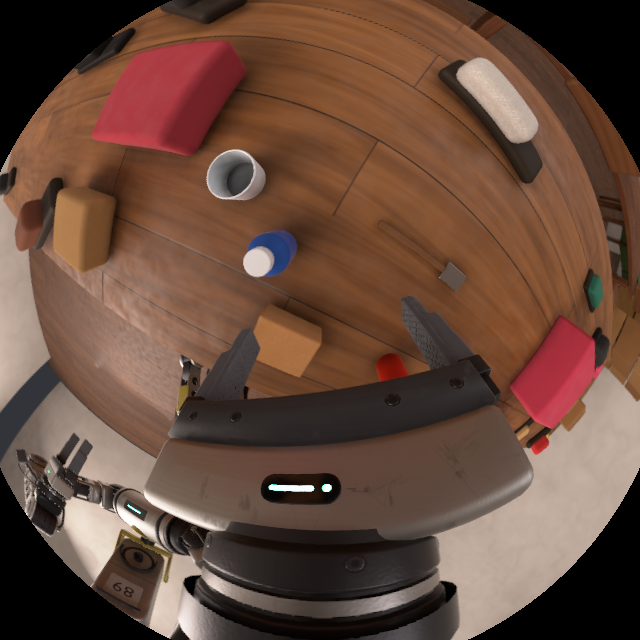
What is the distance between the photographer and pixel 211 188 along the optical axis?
0.669 feet

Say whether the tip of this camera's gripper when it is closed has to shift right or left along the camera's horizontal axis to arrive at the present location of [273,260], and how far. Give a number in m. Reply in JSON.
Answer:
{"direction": "left", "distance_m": 0.051}

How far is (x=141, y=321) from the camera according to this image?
1.165ft

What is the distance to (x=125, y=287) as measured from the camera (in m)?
0.32

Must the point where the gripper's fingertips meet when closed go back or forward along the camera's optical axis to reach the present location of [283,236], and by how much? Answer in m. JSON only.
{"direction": "forward", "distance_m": 0.080}

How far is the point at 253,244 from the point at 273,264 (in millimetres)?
40

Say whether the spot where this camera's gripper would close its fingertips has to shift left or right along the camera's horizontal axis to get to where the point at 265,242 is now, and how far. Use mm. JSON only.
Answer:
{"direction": "left", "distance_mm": 63}

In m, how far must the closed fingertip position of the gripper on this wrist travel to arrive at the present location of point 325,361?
0.25

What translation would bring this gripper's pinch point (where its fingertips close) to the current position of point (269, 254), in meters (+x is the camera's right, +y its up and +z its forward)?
(-0.052, 0.065, 0.038)

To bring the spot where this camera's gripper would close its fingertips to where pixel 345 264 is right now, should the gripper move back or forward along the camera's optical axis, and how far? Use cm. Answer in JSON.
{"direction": "forward", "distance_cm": 15.6}

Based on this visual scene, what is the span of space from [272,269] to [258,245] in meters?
0.03

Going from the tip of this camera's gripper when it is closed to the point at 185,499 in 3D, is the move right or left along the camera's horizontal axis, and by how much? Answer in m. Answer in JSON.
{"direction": "left", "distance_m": 0.041}

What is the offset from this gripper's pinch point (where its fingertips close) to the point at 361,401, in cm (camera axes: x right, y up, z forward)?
(0.7, -2.0, -9.5)

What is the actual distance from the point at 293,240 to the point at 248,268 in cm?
10.3

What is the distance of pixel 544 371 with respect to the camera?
1.096ft

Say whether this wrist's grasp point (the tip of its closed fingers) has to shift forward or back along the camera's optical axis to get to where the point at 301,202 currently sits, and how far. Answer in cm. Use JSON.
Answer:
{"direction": "forward", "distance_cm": 11.5}

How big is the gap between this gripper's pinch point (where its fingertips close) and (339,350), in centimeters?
23.2

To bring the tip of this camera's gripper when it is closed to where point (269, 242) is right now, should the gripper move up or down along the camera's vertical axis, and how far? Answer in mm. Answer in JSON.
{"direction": "up", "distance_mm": 86}

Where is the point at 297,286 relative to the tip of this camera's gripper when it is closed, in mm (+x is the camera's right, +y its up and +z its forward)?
(-39, 55, 172)

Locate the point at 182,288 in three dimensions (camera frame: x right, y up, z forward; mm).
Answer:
(-247, 57, 324)
